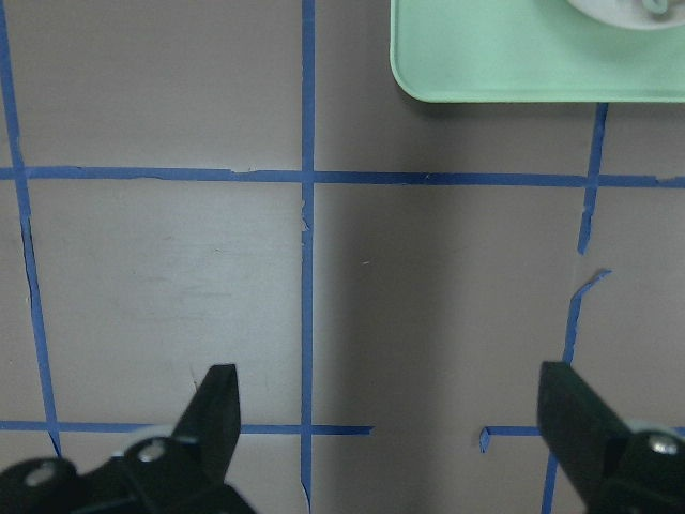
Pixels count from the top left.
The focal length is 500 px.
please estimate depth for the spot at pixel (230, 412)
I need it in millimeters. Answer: ~136 mm
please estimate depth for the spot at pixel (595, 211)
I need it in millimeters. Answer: ~426 mm
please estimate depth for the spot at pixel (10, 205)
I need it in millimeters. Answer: ~416 mm
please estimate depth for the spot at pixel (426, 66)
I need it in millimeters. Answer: ~393 mm
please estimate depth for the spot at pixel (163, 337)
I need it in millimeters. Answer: ~447 mm
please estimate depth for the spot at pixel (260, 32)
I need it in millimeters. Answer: ~388 mm
